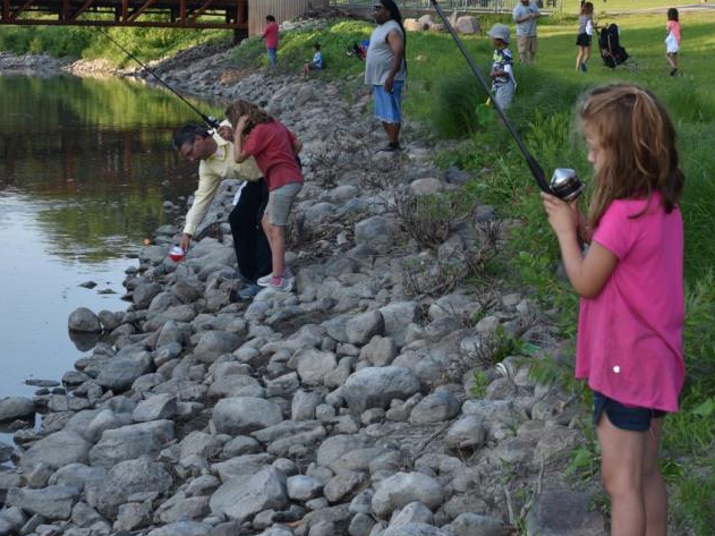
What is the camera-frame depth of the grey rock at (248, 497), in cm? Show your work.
Edge pixels: (210, 510), (285, 482)
Physical span across the view ≈ 39.6 cm
Span in the image = √((285 - 210)² + (510 - 482)²) = 80 px
Focal length ≈ 1260 px
Depth = focal length × physical span / span in the image = 1260 × 39.6 / 80 = 623.7 cm
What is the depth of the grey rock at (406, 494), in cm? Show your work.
Edge pixels: (370, 502), (444, 489)
Physical span across the view ≈ 33.1 cm
Span in the image = √((444 - 370)² + (502 - 489)²) = 75 px
Depth = focal length × physical span / span in the image = 1260 × 33.1 / 75 = 556.1 cm
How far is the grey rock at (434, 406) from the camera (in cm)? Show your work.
Edge pixels: (409, 413), (461, 403)
Physical span across the view ≈ 27.9 cm
Span in the image = √((461 - 409)² + (413 - 403)²) = 53 px
Depth = focal length × physical span / span in the image = 1260 × 27.9 / 53 = 663.3 cm
